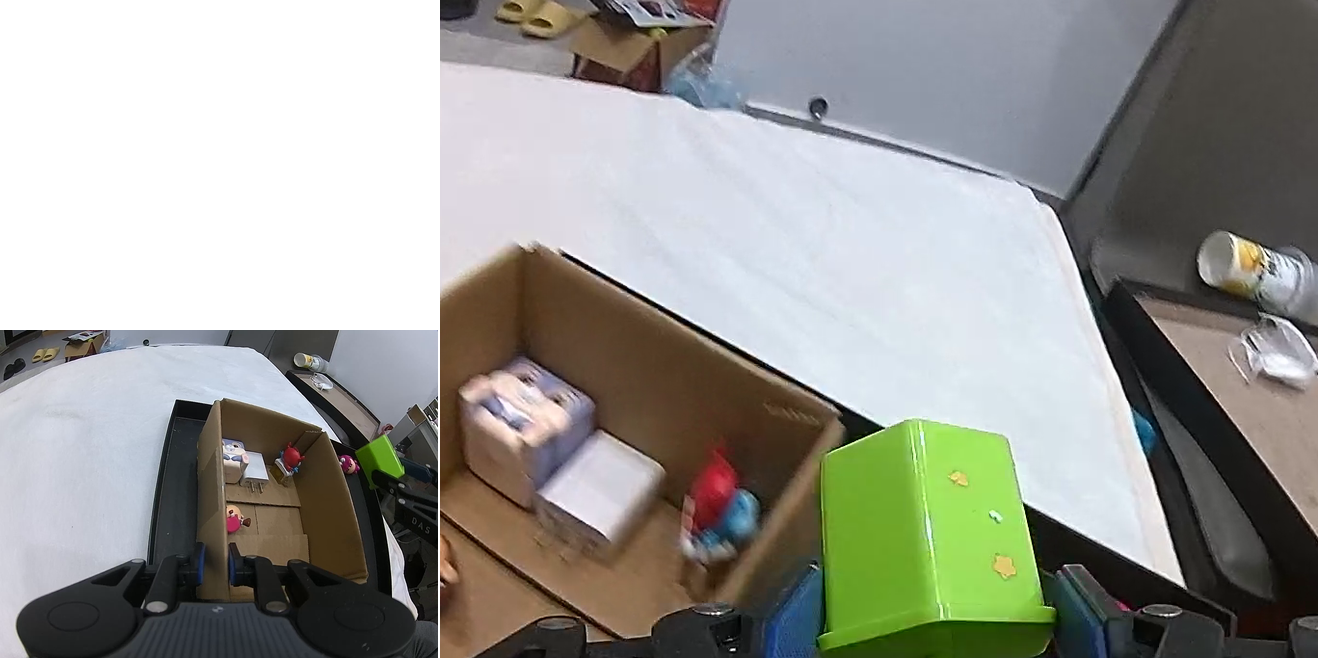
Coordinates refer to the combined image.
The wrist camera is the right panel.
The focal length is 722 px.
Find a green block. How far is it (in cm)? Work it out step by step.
Pixel: (926, 541)
Edge pixels: (820, 549), (1032, 549)
Size in the image = 1032 − 820 = 212 px
Physical size ≈ 4.2 cm
Depth = focal length × physical size / size in the image = 722 × 4.2 / 212 = 14.3 cm
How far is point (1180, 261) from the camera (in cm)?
77.4
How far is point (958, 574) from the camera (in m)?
0.13
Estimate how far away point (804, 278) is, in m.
0.47
